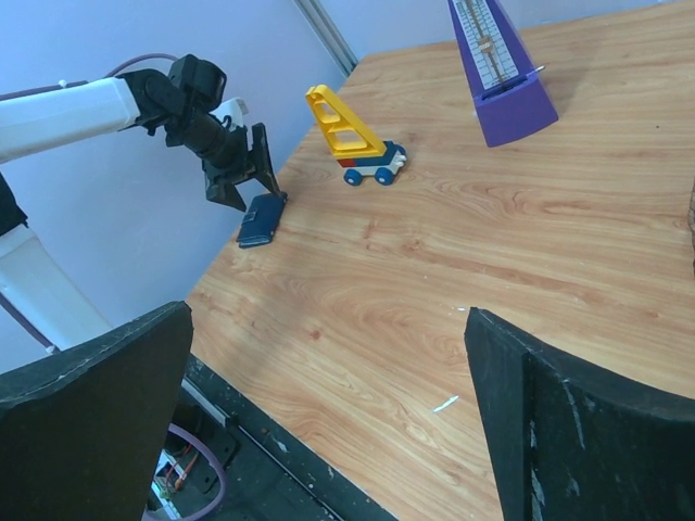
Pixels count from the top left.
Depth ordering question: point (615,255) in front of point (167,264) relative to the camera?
yes
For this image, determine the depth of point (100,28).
I'd say 727 mm.
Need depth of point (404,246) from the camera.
I'd estimate 610 mm.
